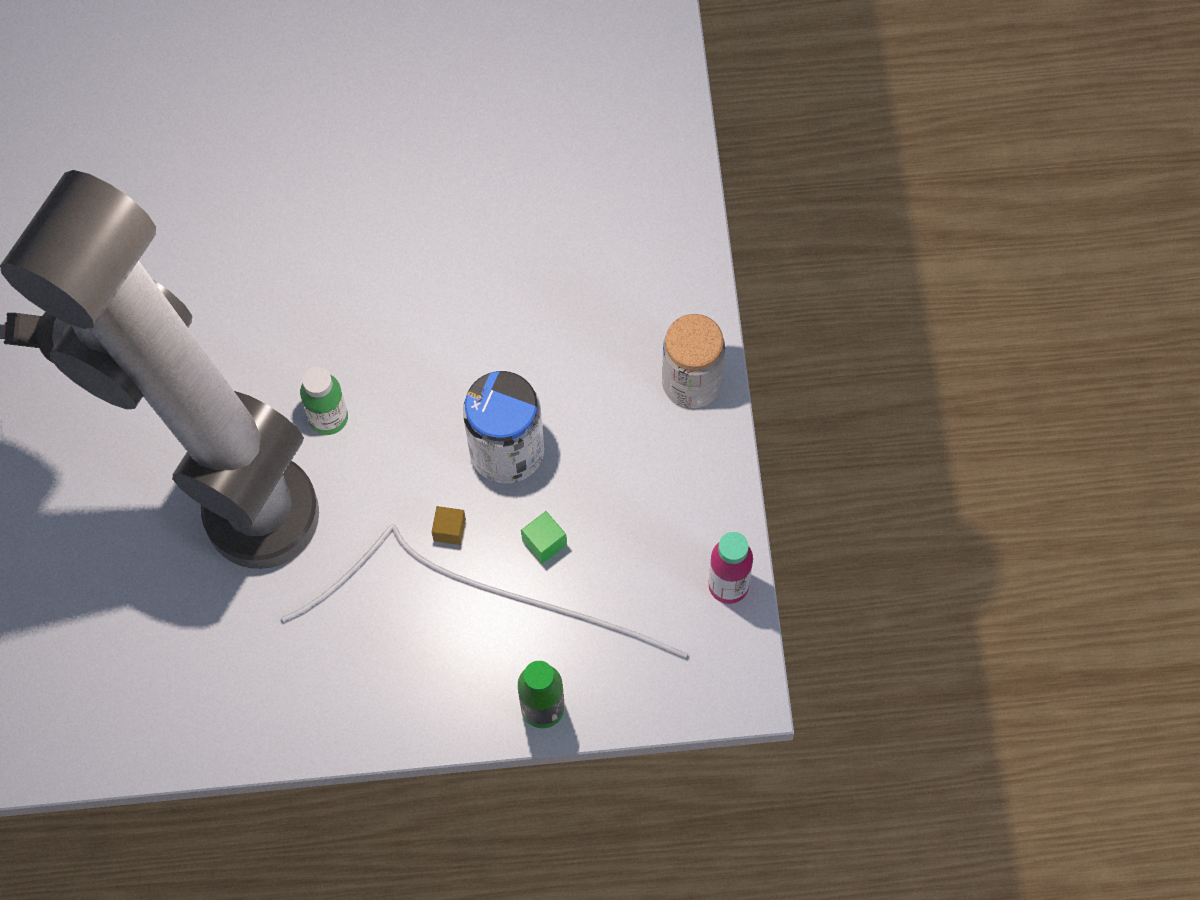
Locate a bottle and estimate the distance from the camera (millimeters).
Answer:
(730,568), 2397 millimeters

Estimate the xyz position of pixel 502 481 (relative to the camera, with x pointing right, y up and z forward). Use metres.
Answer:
(-0.105, -0.034, 2.530)

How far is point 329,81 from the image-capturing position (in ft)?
8.960

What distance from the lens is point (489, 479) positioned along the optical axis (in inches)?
99.84

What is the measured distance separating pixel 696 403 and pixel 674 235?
0.710 feet

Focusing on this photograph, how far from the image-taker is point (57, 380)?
8.509ft

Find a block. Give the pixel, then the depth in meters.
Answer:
(544, 537), 2.482 meters

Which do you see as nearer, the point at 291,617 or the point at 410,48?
the point at 291,617

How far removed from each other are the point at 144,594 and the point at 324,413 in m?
0.272

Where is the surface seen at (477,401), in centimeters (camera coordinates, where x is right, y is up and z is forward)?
(-12.7, 5.0, 243.4)

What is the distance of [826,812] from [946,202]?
97.1 centimetres

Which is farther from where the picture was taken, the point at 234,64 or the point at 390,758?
the point at 234,64

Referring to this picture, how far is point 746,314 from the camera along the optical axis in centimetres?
352.0

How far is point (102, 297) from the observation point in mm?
2012

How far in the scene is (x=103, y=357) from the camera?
2.161 m

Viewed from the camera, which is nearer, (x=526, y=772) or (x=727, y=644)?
(x=727, y=644)

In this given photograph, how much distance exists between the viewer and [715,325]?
248.2 centimetres

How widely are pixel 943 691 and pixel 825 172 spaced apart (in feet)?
2.750

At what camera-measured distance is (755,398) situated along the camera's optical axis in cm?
346.9
